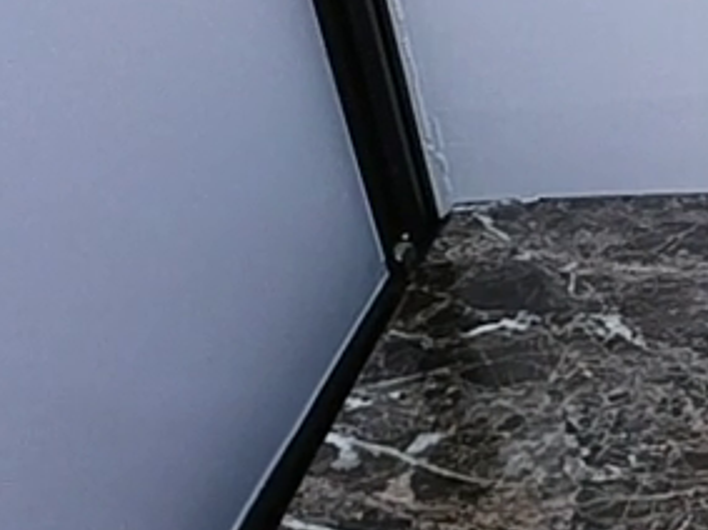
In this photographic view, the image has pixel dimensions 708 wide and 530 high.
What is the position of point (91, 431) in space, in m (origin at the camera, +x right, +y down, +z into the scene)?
(-0.089, 0.054, 0.277)

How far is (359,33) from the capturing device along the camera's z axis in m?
0.445

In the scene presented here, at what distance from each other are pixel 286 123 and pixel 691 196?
204mm

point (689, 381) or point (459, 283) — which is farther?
point (459, 283)

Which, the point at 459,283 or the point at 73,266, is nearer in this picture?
the point at 73,266

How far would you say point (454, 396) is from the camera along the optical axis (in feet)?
1.065

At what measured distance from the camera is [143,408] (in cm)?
30.3

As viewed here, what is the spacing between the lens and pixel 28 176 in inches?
10.16

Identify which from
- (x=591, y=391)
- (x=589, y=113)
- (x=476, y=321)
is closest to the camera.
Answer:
(x=591, y=391)

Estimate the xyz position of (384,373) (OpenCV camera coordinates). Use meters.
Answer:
(0.012, 0.045, 0.352)

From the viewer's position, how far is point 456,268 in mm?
407

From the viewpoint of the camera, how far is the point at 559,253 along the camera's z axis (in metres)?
0.396

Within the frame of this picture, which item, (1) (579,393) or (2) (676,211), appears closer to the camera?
(1) (579,393)

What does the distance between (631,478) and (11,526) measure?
196 mm

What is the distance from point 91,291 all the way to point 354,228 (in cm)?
21.0

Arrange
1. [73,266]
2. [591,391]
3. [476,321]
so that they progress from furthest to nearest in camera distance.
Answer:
[476,321]
[591,391]
[73,266]

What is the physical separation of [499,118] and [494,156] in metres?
0.023

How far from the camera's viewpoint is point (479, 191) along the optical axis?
494 mm

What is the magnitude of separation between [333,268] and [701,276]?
0.187m

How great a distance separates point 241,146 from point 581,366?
6.79 inches

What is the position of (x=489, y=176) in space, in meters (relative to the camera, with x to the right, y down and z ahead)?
(0.077, -0.051, 0.487)

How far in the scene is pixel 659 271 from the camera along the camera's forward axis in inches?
14.15

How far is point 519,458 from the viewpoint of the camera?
28.5cm
